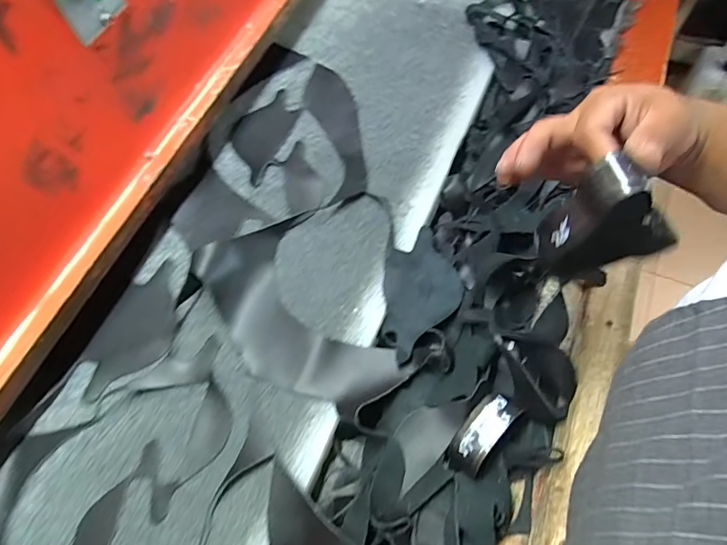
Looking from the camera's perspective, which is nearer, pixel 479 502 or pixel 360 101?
pixel 479 502

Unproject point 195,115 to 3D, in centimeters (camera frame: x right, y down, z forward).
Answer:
(-18.8, -17.7, 52.8)

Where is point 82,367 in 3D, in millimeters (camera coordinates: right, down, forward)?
(-284, 96, 474)

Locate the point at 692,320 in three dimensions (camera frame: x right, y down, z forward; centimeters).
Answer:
(17.8, 2.6, 24.9)

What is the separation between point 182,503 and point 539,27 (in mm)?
744

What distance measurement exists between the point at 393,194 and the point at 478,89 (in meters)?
0.21

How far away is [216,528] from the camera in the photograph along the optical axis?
401 mm

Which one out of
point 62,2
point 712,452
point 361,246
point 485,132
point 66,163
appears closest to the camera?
point 712,452

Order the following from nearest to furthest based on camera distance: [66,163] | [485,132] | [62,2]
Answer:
1. [62,2]
2. [66,163]
3. [485,132]

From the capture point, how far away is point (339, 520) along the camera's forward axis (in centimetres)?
40.6

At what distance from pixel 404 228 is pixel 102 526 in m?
0.41

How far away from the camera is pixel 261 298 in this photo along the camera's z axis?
49.3 centimetres

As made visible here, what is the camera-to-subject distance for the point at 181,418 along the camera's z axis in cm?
44.4

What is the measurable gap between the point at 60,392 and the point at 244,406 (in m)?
0.19

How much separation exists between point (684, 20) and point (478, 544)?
90.56 inches

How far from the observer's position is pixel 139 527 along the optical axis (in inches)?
15.84

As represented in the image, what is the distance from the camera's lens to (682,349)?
244mm

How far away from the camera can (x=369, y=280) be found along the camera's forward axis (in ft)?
1.65

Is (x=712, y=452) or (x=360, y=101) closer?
(x=712, y=452)

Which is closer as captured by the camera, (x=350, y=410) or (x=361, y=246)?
(x=350, y=410)

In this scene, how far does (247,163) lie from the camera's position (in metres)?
0.59

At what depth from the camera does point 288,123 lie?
2.002 ft

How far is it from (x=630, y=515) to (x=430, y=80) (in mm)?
562
